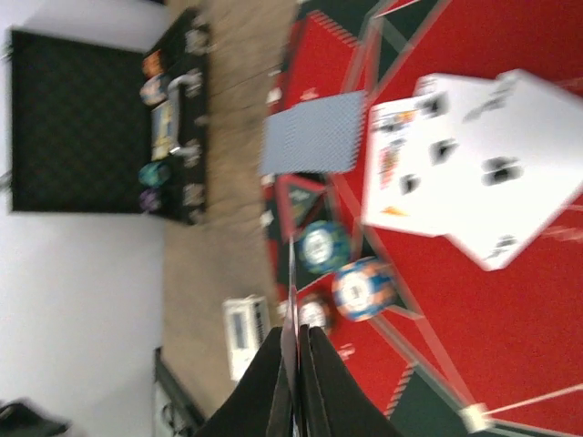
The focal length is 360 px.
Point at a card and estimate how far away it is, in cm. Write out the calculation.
Pixel: (513, 173)
Opposite edges: (463, 117), (559, 212)
Size in the image = √((559 − 463)² + (212 − 117)²) = 135 px
Actual size ≈ 6.9 cm
Depth = focal length × actual size / size in the image = 360 × 6.9 / 135 = 18.4 cm
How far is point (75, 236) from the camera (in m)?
0.651
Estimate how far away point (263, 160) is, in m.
0.364
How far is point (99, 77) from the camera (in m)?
0.614
